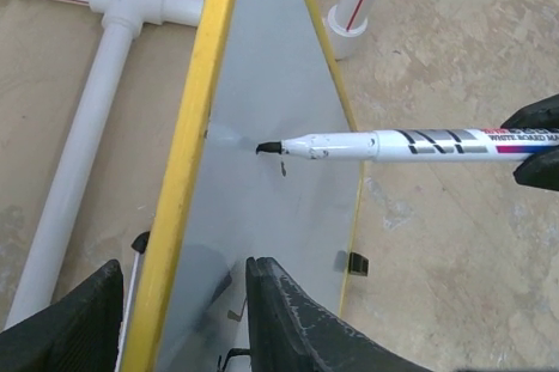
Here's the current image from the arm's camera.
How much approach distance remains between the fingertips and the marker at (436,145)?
3.1 cm
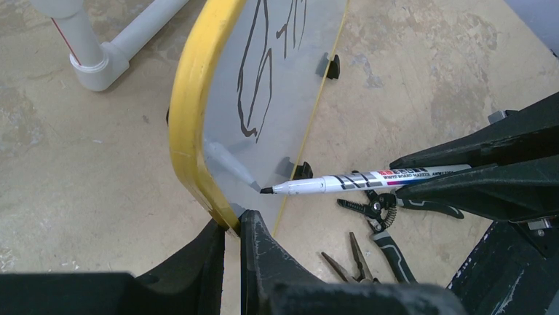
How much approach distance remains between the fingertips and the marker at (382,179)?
3.0 cm
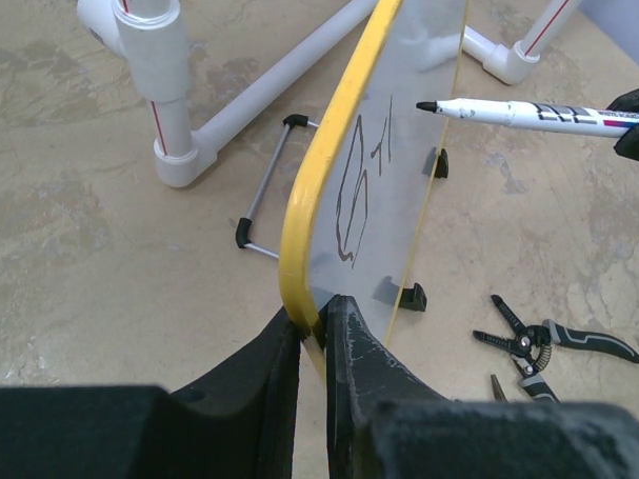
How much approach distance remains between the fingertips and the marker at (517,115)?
5.9 cm
